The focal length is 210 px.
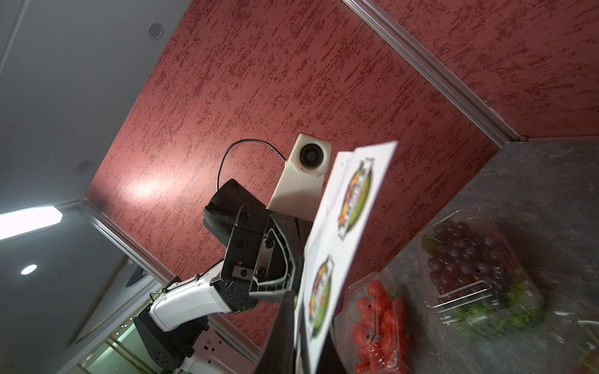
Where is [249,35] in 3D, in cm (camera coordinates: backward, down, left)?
(-61.8, -40.7, 13.6)

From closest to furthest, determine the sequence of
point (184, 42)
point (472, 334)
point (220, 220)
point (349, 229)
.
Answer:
point (349, 229) < point (220, 220) < point (472, 334) < point (184, 42)

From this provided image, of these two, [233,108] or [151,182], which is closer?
[233,108]

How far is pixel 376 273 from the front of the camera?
0.534 m

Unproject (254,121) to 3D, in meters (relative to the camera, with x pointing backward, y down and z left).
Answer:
(-0.655, -0.180, 0.129)

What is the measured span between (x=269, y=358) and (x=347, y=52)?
0.685m

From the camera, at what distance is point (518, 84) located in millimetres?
442

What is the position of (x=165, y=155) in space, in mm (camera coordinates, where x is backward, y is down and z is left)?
(-702, -85, 436)

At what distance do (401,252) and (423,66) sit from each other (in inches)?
19.42

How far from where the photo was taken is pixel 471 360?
0.331 meters

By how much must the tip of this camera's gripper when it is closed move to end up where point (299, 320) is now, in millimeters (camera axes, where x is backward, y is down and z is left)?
(8, 3, -1)

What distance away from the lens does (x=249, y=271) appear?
0.193m

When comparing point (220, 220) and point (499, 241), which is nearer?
point (220, 220)

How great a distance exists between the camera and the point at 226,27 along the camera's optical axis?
62.1 centimetres

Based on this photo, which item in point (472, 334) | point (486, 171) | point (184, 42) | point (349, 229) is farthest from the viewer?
point (184, 42)

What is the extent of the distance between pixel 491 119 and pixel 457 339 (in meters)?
0.521

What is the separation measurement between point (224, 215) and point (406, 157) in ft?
1.866

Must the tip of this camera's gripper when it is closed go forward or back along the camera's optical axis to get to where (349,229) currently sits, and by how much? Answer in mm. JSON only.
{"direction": "back", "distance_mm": 26}

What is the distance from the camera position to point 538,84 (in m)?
0.412

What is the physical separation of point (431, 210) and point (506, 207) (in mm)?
200

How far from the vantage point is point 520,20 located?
344 millimetres

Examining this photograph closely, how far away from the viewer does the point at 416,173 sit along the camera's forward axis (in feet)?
2.068

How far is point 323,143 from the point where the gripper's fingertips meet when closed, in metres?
0.131

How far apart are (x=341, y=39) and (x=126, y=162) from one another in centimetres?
78.9

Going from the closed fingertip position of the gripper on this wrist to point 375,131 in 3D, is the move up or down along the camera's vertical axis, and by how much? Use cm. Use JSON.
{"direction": "up", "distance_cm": 19.5}

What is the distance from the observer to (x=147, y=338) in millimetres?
356
